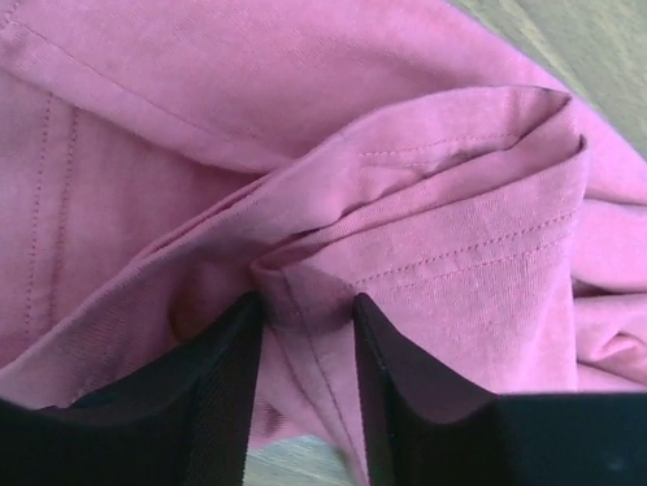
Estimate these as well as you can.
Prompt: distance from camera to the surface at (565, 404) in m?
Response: 0.033

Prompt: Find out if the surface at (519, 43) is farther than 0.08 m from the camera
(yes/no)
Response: yes

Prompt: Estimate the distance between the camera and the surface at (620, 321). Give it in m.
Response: 0.185

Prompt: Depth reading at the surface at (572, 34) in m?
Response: 0.174

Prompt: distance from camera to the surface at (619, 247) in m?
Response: 0.180

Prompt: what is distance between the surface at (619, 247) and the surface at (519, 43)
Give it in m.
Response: 0.080

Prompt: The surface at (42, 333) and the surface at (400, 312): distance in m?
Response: 0.101

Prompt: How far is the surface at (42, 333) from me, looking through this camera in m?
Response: 0.139

